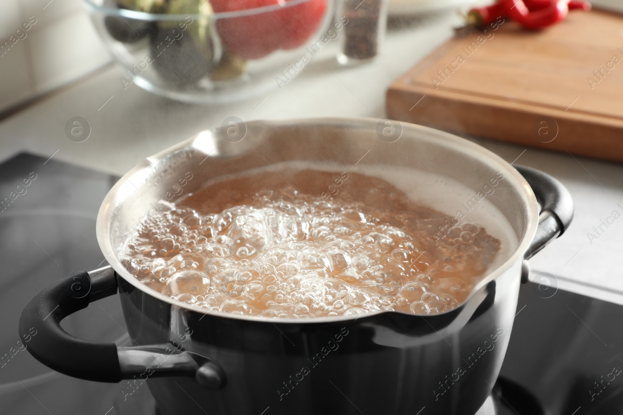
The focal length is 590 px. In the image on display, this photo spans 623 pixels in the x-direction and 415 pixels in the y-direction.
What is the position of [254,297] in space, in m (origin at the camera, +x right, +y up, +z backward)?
(-0.04, -0.06, -0.40)

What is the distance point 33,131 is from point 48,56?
5.1 inches

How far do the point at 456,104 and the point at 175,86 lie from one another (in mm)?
362

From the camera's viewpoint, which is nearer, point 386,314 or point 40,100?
point 386,314

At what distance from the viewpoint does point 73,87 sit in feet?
2.94

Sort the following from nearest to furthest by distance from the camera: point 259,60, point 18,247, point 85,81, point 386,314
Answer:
point 386,314, point 18,247, point 259,60, point 85,81

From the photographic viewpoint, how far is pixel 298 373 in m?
0.31

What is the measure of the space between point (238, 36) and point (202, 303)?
0.43 metres

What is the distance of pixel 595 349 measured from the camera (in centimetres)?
48

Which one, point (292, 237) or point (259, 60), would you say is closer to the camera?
point (292, 237)

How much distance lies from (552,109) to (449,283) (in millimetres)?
408

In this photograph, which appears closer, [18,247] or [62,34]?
[18,247]

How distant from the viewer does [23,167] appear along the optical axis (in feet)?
2.38

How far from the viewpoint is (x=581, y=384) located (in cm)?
45

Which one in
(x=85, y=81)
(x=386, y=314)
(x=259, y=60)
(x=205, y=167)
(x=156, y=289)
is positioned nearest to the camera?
(x=386, y=314)

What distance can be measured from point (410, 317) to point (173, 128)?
21.7 inches

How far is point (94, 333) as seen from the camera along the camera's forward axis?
0.51 m

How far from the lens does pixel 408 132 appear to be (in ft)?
1.58

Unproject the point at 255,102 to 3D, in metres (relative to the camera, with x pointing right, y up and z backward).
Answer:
(-0.08, 0.15, -0.83)

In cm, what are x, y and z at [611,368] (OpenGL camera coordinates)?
(24, -13, -46)

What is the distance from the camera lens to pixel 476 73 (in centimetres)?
81

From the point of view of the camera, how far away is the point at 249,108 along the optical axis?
813 millimetres

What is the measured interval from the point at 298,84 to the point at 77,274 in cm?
57
